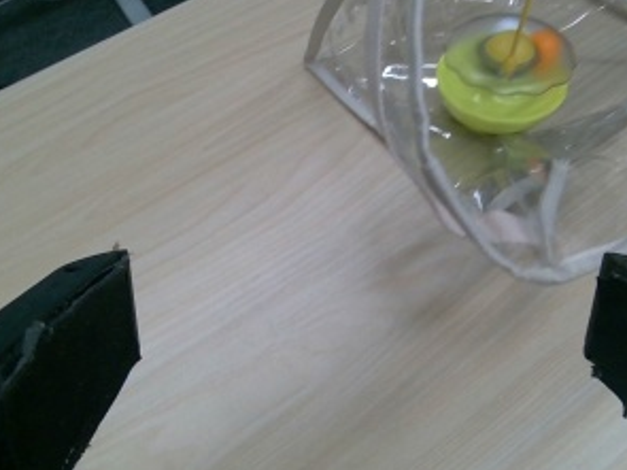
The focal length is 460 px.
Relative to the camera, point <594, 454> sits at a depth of 9.4 inches.
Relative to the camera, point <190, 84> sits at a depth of 15.6 inches.
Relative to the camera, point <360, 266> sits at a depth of 11.9 inches.
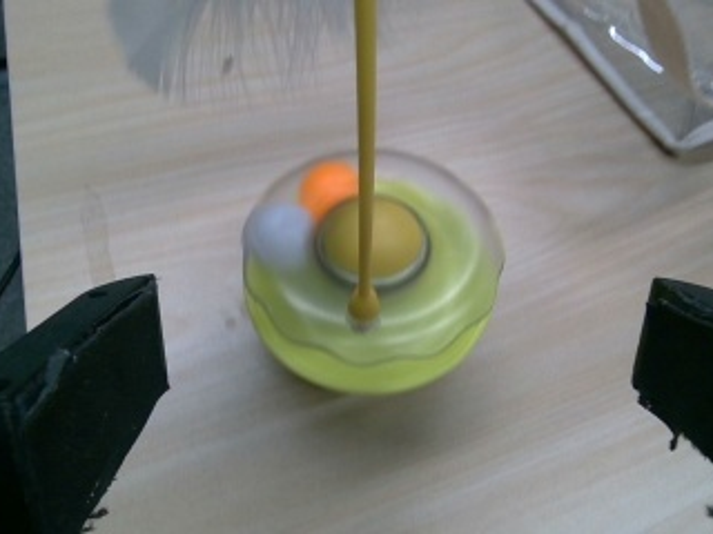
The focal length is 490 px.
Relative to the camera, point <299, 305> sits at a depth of 5.7 inches.
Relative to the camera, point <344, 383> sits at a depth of 5.6 inches.
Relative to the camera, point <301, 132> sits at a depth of 9.9 inches.
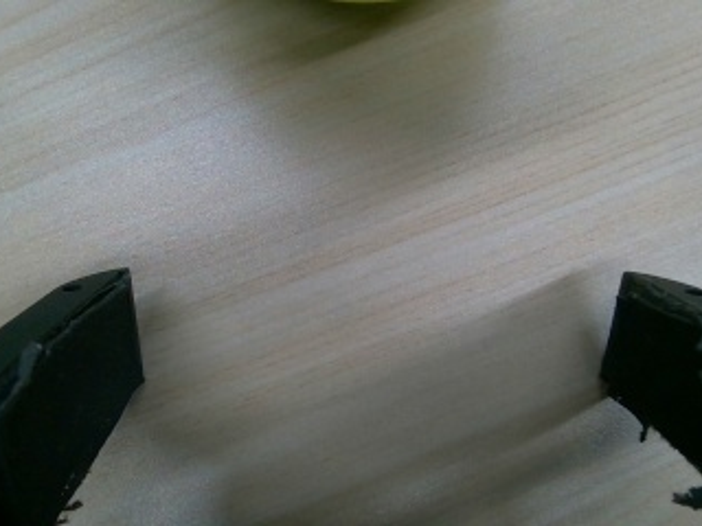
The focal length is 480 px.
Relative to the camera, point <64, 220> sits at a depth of 3.9 inches.
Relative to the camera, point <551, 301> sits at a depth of 4.0 inches.
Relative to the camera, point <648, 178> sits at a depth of 4.2 inches.
